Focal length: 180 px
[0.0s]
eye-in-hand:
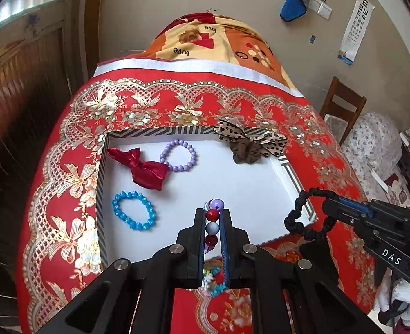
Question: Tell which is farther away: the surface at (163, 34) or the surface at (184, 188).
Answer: the surface at (163, 34)

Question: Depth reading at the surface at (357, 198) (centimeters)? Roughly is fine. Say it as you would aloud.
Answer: thirty-seven centimetres

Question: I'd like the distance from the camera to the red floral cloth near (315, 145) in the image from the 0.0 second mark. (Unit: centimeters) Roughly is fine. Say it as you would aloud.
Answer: forty-six centimetres

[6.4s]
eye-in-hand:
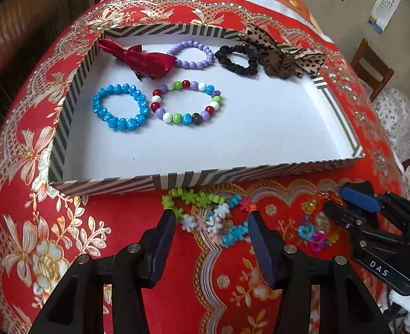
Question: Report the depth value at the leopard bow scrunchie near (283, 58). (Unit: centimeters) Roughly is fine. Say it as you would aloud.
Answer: twenty-two centimetres

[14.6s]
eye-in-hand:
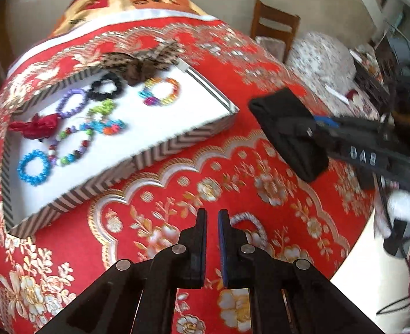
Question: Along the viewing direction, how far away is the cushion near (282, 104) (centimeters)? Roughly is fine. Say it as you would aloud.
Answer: seventeen centimetres

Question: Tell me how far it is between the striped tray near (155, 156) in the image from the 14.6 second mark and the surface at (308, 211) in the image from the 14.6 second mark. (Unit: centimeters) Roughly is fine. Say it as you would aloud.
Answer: twenty-one centimetres

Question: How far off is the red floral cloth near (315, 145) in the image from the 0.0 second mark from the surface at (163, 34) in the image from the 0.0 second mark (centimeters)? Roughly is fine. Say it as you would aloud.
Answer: sixty-five centimetres

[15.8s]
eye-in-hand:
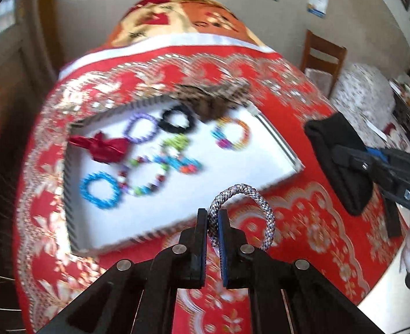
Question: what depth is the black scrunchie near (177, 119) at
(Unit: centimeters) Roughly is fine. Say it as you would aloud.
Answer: thirty-one centimetres

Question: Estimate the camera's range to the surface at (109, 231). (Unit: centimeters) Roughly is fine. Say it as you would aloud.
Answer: twenty centimetres

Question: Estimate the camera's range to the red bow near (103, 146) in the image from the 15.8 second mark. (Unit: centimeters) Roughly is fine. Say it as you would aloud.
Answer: twenty-four centimetres

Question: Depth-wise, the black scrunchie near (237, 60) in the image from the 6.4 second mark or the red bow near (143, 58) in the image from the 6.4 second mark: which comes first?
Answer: the red bow

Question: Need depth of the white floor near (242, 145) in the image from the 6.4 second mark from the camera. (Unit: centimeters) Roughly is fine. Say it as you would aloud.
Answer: seventeen centimetres

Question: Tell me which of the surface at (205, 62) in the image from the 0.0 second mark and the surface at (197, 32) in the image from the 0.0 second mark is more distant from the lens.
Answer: the surface at (197, 32) in the image from the 0.0 second mark

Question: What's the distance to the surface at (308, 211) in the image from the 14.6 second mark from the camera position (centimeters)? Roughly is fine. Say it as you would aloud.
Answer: twenty-one centimetres

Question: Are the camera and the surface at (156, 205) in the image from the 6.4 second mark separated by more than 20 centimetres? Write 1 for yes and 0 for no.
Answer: 0

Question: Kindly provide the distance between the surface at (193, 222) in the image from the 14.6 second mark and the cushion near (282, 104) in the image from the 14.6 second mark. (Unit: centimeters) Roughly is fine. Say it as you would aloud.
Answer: sixteen centimetres

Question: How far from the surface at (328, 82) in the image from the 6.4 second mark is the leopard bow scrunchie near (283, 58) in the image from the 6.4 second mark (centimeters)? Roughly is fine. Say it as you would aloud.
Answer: seventeen centimetres

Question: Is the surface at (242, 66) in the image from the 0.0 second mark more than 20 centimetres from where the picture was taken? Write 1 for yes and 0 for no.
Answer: 1

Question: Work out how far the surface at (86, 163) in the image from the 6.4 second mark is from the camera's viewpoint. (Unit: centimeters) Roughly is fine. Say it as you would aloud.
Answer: thirteen centimetres

